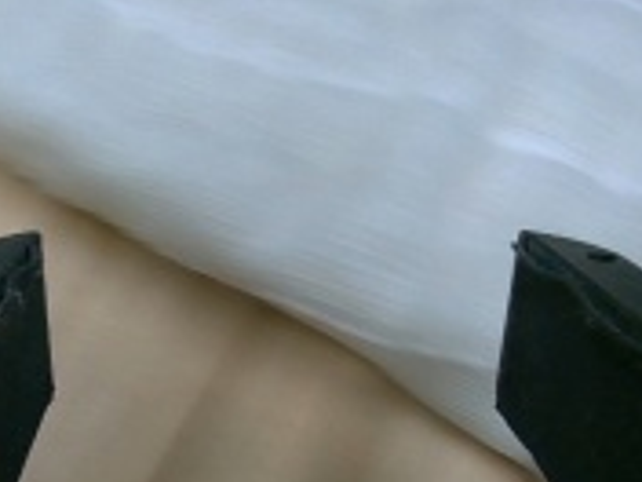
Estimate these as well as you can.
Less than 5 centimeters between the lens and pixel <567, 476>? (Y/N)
N.
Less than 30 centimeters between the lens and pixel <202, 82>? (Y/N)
Y.
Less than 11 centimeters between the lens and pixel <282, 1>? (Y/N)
N.
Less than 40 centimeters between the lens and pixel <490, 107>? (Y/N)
Y.
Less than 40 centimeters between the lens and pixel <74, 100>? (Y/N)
Y.
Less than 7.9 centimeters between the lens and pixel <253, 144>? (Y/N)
N.
